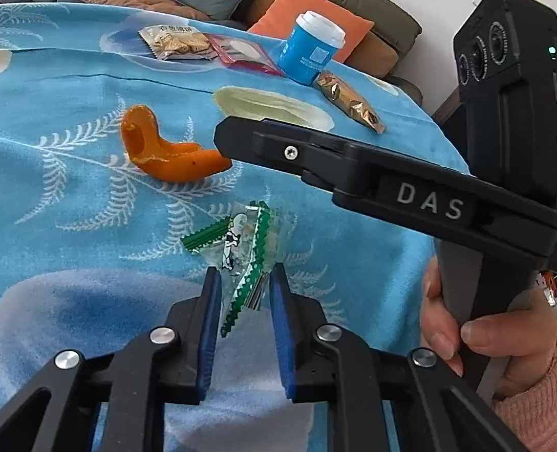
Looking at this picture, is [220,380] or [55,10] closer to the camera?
[220,380]

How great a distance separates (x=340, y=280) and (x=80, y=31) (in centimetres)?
27.0

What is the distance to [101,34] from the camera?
194 millimetres

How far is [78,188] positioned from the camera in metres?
0.122

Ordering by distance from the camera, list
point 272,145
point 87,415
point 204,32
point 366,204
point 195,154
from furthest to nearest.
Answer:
point 204,32, point 195,154, point 272,145, point 366,204, point 87,415

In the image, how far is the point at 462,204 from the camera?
80 millimetres

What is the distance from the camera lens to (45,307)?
0.090 m

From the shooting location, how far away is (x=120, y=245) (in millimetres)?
122

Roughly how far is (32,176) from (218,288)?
10.0 cm

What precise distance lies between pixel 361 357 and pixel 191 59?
260mm

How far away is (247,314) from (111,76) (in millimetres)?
175

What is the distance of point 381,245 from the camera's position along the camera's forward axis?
0.223m

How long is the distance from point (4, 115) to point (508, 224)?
0.740ft

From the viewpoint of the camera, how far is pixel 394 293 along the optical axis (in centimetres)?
20.0

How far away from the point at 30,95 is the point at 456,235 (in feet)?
0.708

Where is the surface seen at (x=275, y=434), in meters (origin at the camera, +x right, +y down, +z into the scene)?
(0.001, 0.086, 0.109)

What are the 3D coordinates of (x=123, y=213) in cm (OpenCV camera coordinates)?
(-7.0, -0.4, 13.0)

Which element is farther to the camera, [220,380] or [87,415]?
[220,380]

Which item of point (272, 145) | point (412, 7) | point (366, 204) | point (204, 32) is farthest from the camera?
point (412, 7)

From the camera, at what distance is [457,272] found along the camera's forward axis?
13.0 cm

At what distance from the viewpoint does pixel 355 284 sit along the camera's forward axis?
186mm

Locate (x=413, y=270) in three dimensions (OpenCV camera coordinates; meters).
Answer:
(0.104, 0.036, 0.226)
